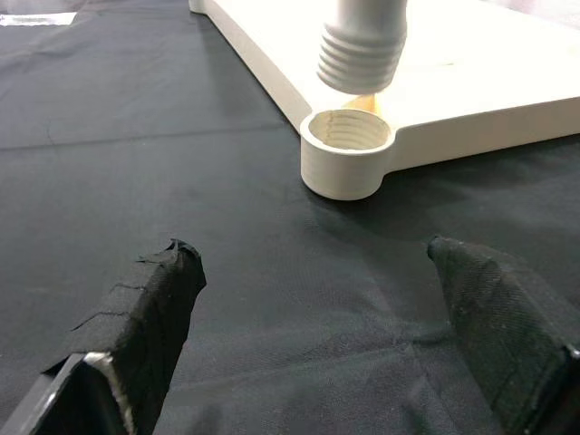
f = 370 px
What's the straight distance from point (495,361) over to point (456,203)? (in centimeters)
16.1
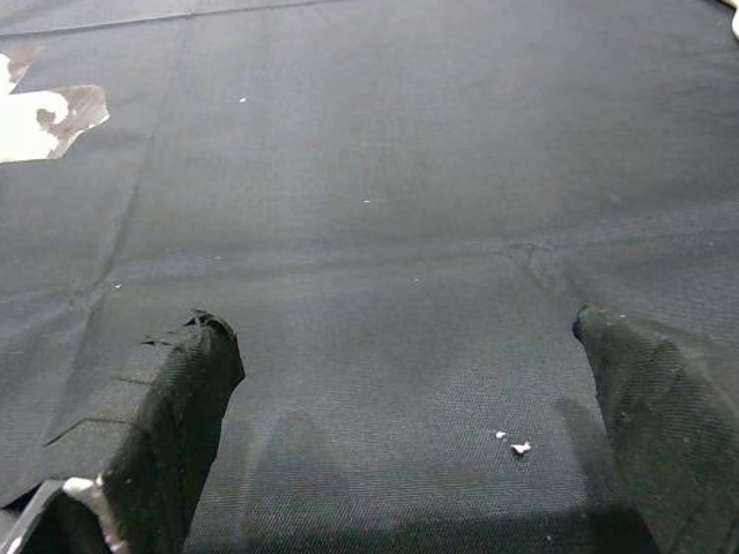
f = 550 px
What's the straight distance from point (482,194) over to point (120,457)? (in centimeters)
15.5
